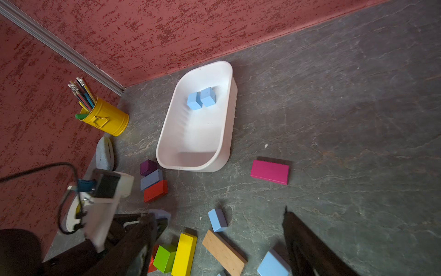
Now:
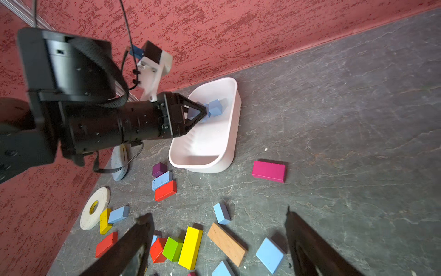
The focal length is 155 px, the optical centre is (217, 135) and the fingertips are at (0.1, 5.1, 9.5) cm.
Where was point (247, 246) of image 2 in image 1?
[247, 257]
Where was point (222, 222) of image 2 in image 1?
[219, 230]
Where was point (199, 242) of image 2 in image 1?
[193, 250]
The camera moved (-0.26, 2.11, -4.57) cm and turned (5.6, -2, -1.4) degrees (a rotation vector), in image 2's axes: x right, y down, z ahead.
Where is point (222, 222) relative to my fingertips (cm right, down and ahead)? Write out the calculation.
Match in image 1: (219, 230)
Lens distortion: small
Without the rotation = (219, 230) rotated by (-5.6, 2, 1.4) degrees = (222, 252)
Parallax in y = 252 - 222 = 30 px
Pixels from centre = 252 - 135 = 117 px
Depth = (focal length * move down - pixels from centre * move ahead) / parallax = (155 * 2.11 - 117 * (-4.57)) / 30 = (327.05 - (-534.69)) / 30 = 861.74 / 30 = 28.7 cm
Right of the camera ~ 1.0 cm
Down from the camera ~ 15.1 cm
From the fingertips = (right, down, depth) - fingertips = (1.0, 15.1, 28.7) - (0.1, 5.1, 9.5) = (0.9, 10.0, 19.2) cm
If I closed now, would that point be between the fingertips? no
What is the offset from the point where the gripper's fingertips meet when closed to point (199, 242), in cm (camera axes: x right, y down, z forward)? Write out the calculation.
Match in image 1: (193, 250)
Lens distortion: small
Without the rotation = (193, 250) rotated by (-5.6, 2, 1.4) degrees = (194, 274)
Parallax in y = 274 - 242 = 32 px
Pixels from centre = 274 - 135 = 139 px
Depth = (focal length * move down - pixels from centre * move ahead) / parallax = (155 * 2.11 - 139 * (-4.57)) / 32 = (327.05 - (-635.23)) / 32 = 962.28 / 32 = 30.1 cm
Right of the camera ~ -3.6 cm
Down from the camera ~ 19.5 cm
From the fingertips = (right, down, depth) - fingertips = (-3.6, 19.5, 30.1) - (0.1, 5.1, 9.5) = (-3.7, 14.4, 20.6) cm
If I closed now, would that point be between the fingertips? no
